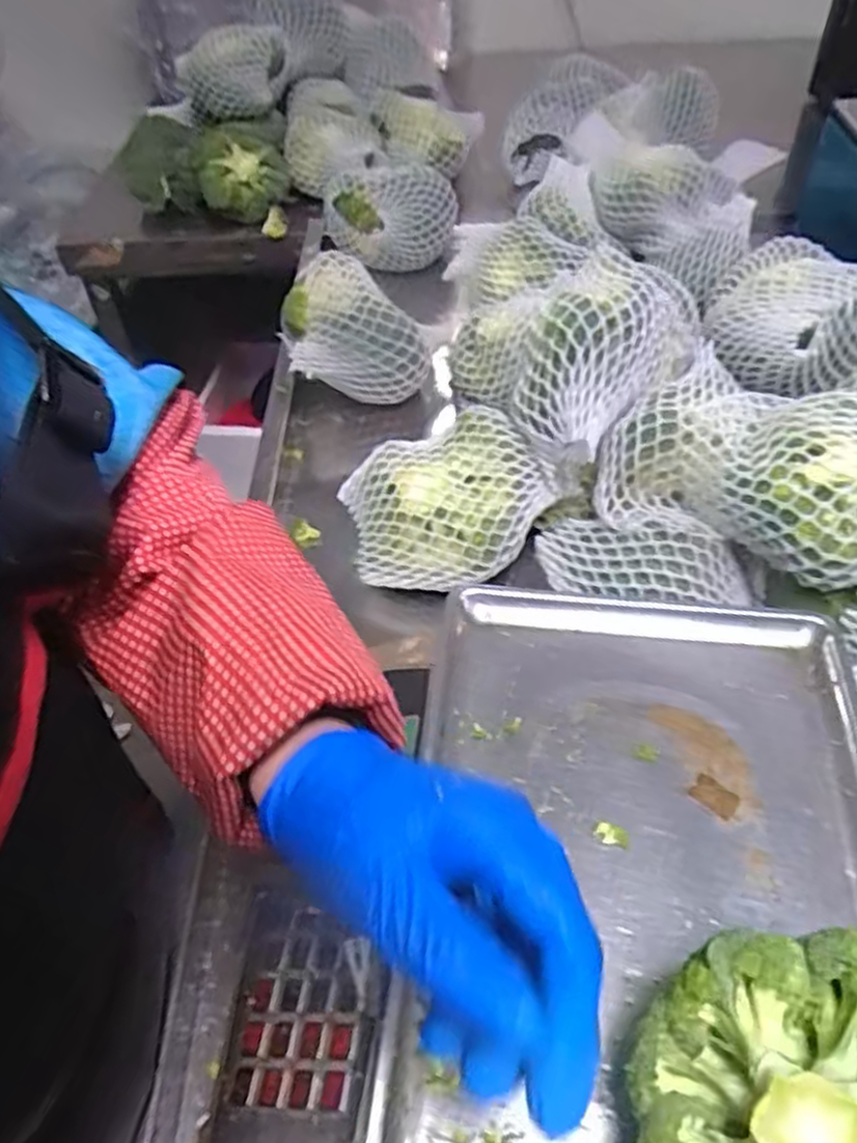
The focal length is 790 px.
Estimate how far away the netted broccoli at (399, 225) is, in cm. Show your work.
Endpoints: (323, 218), (457, 218)
Physical size ~ 17.1 cm
Apparent size = 457 - 323 = 134 px
Distance from the camera = focal length * physical size / apparent size = 790 * 17.1 / 134 = 100.8 cm
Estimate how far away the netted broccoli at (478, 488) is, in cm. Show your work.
Endpoints: (357, 545), (588, 447)
Physical size ~ 20.5 cm
Apparent size = sqrt((588 - 357)**2 + (545 - 447)**2) = 251 px
Distance from the camera = focal length * physical size / apparent size = 790 * 20.5 / 251 = 64.5 cm
